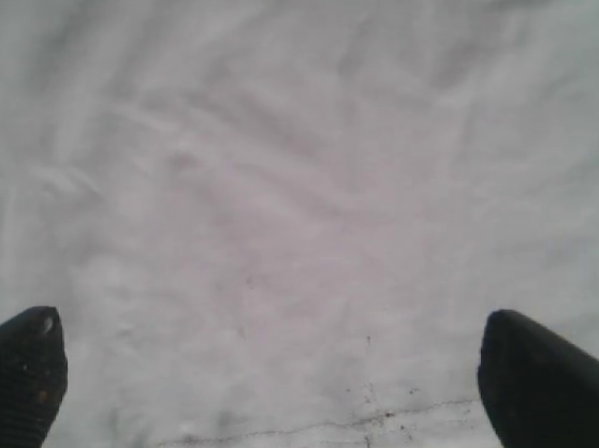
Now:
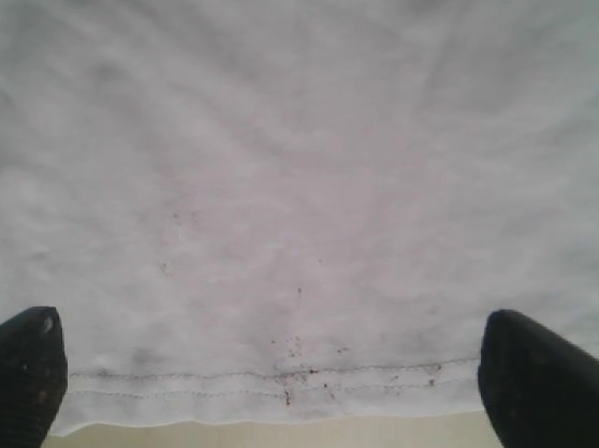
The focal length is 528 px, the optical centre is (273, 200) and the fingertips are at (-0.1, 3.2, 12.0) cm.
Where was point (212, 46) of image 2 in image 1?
[270, 129]
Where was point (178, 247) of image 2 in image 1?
[253, 310]
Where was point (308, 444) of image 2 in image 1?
out of view
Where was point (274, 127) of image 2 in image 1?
[329, 192]
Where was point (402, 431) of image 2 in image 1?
out of view
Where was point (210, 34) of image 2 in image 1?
[268, 120]
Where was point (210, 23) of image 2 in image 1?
[267, 110]
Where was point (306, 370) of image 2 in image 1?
[382, 414]
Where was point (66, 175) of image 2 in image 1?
[147, 256]
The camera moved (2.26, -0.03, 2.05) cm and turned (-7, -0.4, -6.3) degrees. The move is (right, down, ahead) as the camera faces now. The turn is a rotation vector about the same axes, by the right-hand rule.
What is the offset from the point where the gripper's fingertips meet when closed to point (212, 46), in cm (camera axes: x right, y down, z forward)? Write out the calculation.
In image 1: (270, 129)
Lens distortion: small
Without the rotation = (270, 129) rotated by (7, 0.4, 6.3) degrees = (285, 62)
Shift in x = 285 − 212 = 73 px
Pixels from centre = 285 − 273 = 12 px
Depth = (focal length × move right − pixels from centre × move ahead) ÷ shift = (528 × 2.26 − 12 × 2.05) ÷ 73 = (1193.28 − 24.6) ÷ 73 = 1168.68 ÷ 73 = 16.0 cm
Right of the camera = (x − centre x) × depth ÷ focal length = (212 − 273) × 16.0 ÷ 528 = -1.8 cm
Down from the camera = (y − centre y) × depth ÷ focal length = (46 − 200) × 16.0 ÷ 528 = -4.7 cm
From the fingertips = (right, down, depth) − fingertips = (-1.8, -4.7, 16.0) − (-0.1, 3.2, 12.0) = (-1.7, -7.9, 4.0) cm
Between the fingers? no
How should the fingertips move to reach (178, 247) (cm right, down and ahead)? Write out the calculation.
In image 1: (253, 310)
Lens distortion: small
Without the rotation = (253, 310) rotated by (7, 0.4, 6.3) degrees = (249, 242)
Shift in x = 249 − 178 = 71 px
Pixels from centre = 249 − 273 = -24 px
Depth = (focal length × move right − pixels from centre × move ahead) ÷ shift = (528 × 2.26 − (-24) × 2.05) ÷ 71 = (1193.28 − (-49.2)) ÷ 71 = 1242.48 ÷ 71 = 17.5 cm
Right of the camera = (x − centre x) × depth ÷ focal length = (178 − 273) × 17.5 ÷ 528 = -3.1 cm
Down from the camera = (y − centre y) × depth ÷ focal length = (247 − 200) × 17.5 ÷ 528 = 1.6 cm
From the fingertips = (right, down, depth) − fingertips = (-3.1, 1.6, 17.5) − (-0.1, 3.2, 12.0) = (-3.0, -1.6, 5.5) cm
Between the fingers? no
